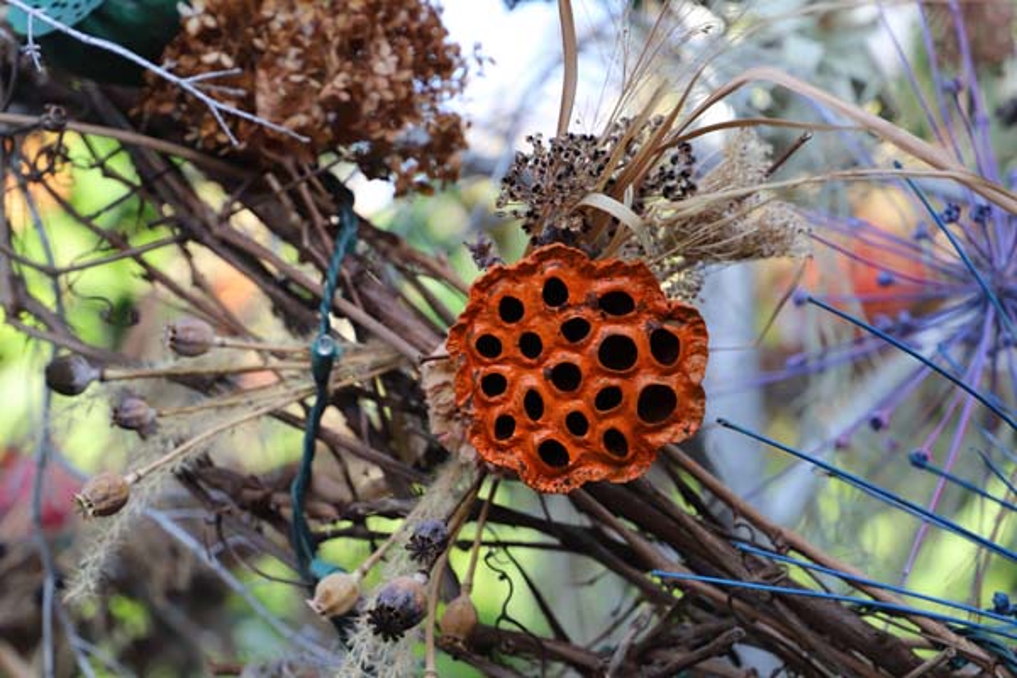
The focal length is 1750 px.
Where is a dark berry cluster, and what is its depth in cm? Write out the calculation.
Position in the image: (585, 175)
Opposite edges: (497, 202), (692, 153)
Apparent size = √((692 - 497)² + (202 - 153)²) = 201 px
Actual size ≈ 6.7 cm
Distance from the camera = focal length · actual size / apparent size = 1750 · 6.7 / 201 = 58.3 cm
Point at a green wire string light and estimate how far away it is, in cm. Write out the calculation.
Position in the image: (321, 397)
Opposite edges: (300, 573), (344, 190)
Apparent size = √((344 - 300)² + (573 - 190)²) = 386 px
Actual size ≈ 14.1 cm
Distance from the camera = focal length · actual size / apparent size = 1750 · 14.1 / 386 = 63.9 cm
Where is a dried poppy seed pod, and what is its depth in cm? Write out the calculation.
Position in the image: (399, 607)
Opposite edges: (377, 634), (422, 575)
Apparent size = √((422 - 377)² + (634 - 575)²) = 74 px
Actual size ≈ 2.4 cm
Distance from the camera = focal length · actual size / apparent size = 1750 · 2.4 / 74 = 56.8 cm
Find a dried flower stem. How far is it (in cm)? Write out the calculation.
Position in the image: (211, 436)
Opposite edges: (126, 478), (312, 389)
Apparent size = √((312 - 126)² + (478 - 389)²) = 206 px
Actual size ≈ 7.4 cm
Distance from the camera = focal length · actual size / apparent size = 1750 · 7.4 / 206 = 62.9 cm
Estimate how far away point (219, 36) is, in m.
0.677
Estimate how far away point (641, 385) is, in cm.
55.9
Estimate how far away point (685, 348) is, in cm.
55.9
